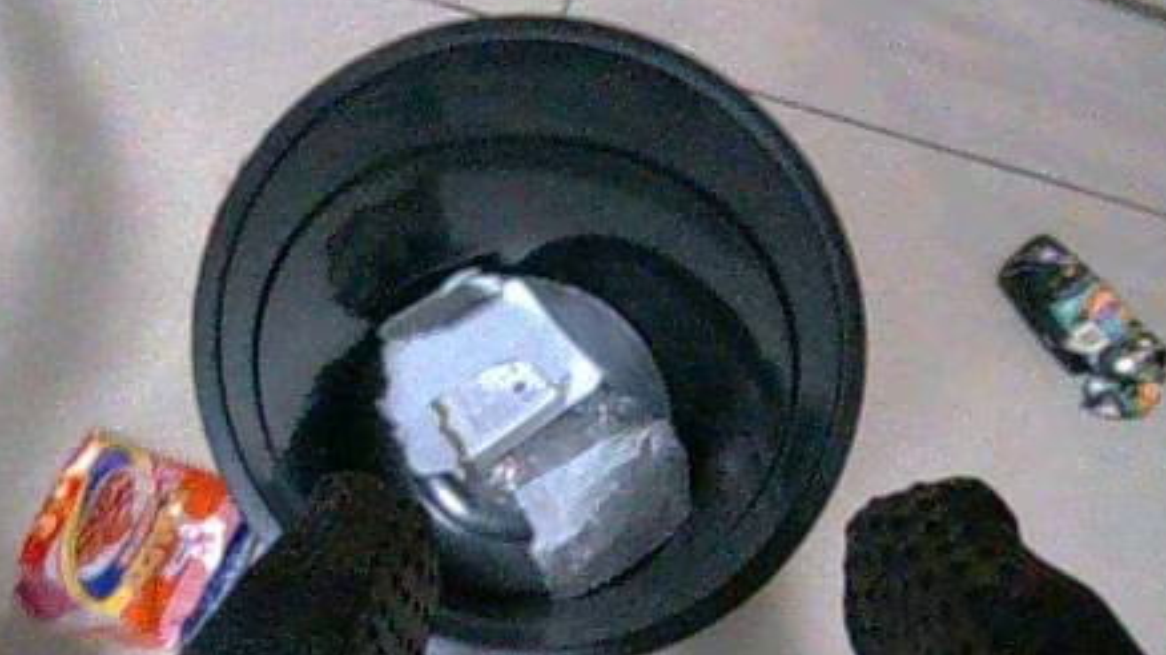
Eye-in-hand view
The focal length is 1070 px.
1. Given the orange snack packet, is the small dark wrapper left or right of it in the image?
right
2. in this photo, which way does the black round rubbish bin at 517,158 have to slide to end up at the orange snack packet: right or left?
left
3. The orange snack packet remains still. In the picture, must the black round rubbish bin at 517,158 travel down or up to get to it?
down
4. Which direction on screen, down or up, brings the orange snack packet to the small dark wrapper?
up
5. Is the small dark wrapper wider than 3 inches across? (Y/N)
N
